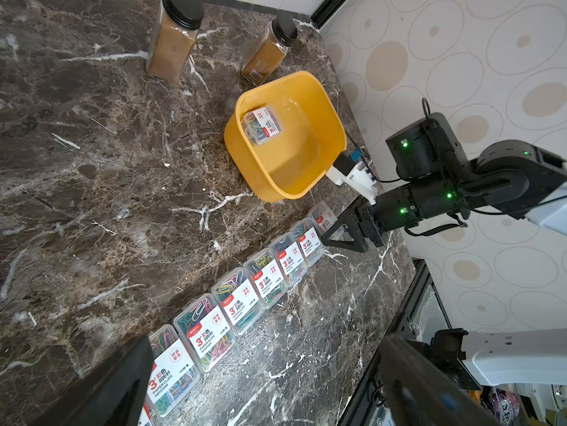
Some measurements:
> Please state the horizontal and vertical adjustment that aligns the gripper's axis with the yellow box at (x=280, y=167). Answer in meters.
right: 0.029 m / down: 0.040 m
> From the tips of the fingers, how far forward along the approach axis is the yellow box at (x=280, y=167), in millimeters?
361 mm
